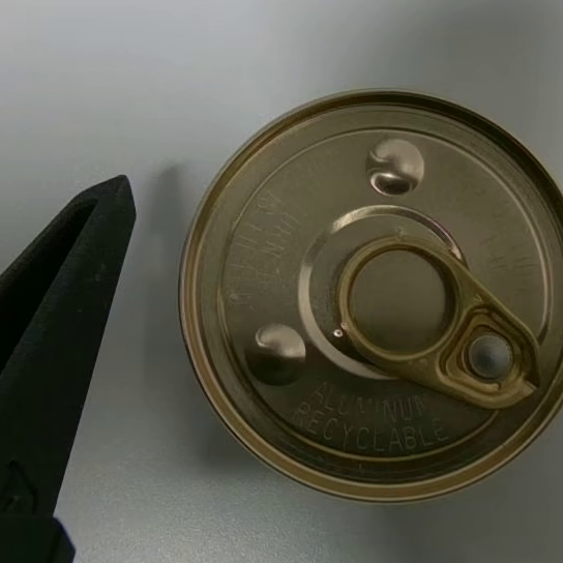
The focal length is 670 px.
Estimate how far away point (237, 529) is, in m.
0.140
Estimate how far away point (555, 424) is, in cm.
14.5
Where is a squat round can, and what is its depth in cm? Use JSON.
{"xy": [386, 274], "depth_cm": 11.3}
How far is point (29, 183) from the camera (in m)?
0.148
